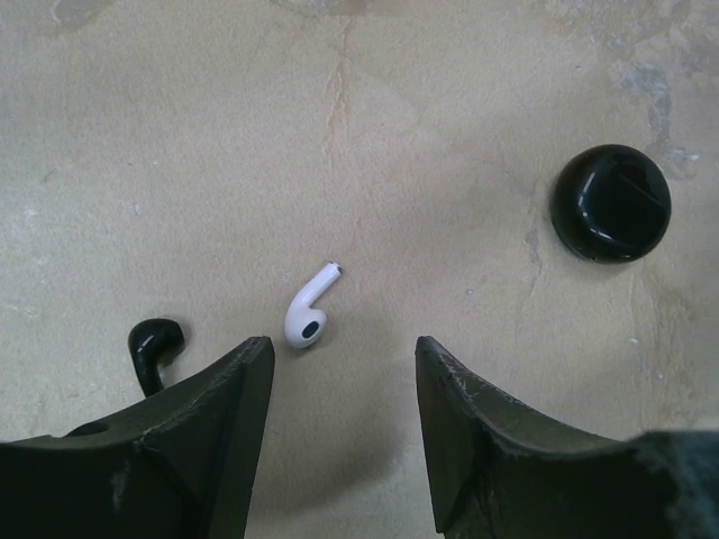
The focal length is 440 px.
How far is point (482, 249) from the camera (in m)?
0.177
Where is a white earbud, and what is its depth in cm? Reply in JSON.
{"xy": [309, 309], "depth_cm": 15.1}
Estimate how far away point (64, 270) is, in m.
0.142
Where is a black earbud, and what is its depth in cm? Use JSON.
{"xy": [152, 348], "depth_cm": 13.5}
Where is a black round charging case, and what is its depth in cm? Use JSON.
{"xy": [612, 202], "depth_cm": 17.1}
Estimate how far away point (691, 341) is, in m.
0.196
